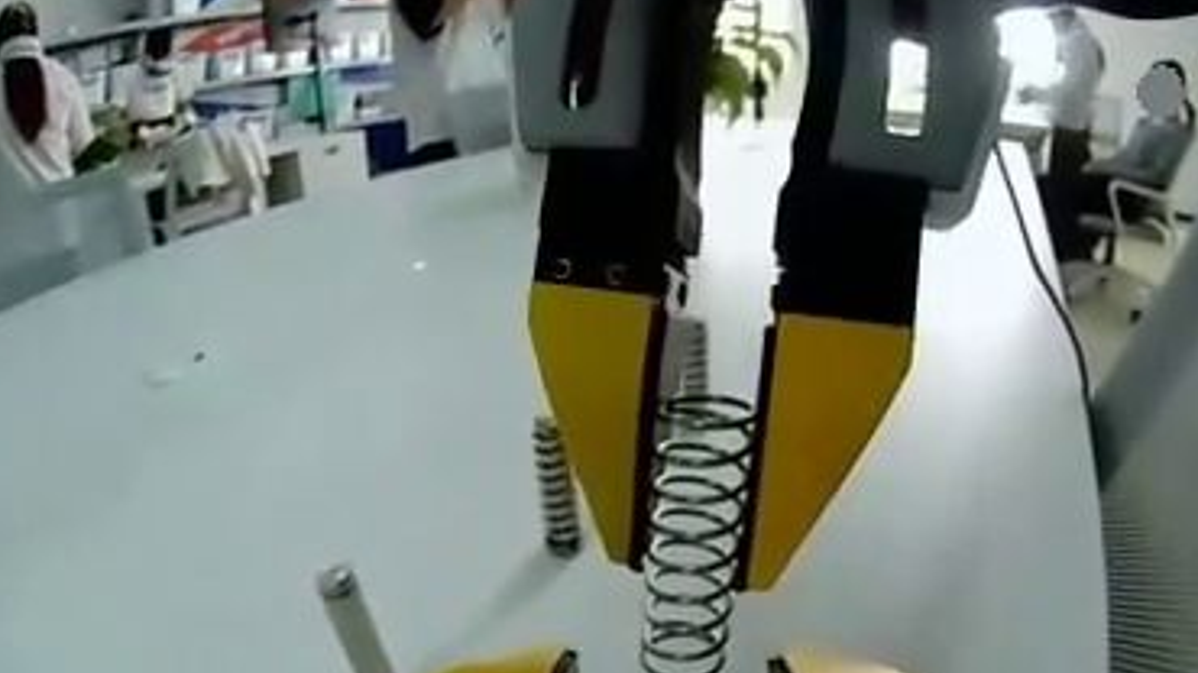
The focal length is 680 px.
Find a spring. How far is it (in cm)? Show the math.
Pixel: (681, 506)
Opposite edges: (652, 535), (739, 544)
Size in pixels = sqrt((739 - 652)**2 + (544 - 535)**2) = 87 px
Real size ~ 1.4 cm
Depth = focal length * real size / size in pixels = 680 * 1.4 / 87 = 10.9 cm
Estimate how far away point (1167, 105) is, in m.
2.548
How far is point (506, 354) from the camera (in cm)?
45.0
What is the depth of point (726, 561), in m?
0.103
